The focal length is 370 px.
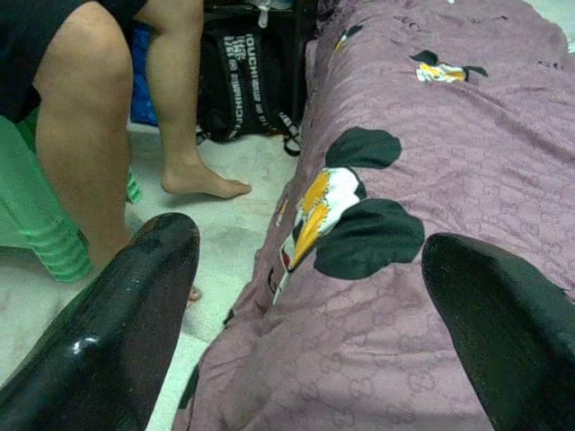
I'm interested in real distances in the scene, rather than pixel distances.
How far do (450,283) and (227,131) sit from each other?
113.4cm

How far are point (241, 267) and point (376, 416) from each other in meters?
0.648

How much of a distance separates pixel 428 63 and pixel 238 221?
55.6 centimetres

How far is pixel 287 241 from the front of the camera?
0.460 metres

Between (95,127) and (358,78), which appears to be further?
(358,78)

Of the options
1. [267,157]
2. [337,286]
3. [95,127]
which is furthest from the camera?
[267,157]

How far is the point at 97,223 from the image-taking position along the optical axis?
61.8cm

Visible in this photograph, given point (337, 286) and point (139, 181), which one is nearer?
point (337, 286)

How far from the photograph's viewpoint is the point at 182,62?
75.6 centimetres

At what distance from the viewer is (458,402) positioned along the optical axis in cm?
20.0

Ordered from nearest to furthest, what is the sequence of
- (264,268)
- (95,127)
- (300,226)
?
(300,226) → (95,127) → (264,268)

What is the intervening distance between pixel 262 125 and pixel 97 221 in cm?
68.1

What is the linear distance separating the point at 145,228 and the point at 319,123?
529mm

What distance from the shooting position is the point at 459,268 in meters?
0.085

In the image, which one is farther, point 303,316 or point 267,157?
point 267,157

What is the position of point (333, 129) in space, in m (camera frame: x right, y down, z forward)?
(0.062, -0.116, 0.506)

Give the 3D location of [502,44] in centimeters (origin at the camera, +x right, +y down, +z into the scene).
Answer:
(41.7, -32.9, 70.8)

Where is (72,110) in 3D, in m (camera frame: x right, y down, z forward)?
(-0.282, -0.134, 0.475)

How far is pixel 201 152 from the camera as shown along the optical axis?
1.169m

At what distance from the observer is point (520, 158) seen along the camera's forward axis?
1.348 ft

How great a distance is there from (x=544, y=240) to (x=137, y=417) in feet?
1.145

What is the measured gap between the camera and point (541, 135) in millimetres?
443

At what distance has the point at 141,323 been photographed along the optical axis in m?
0.065
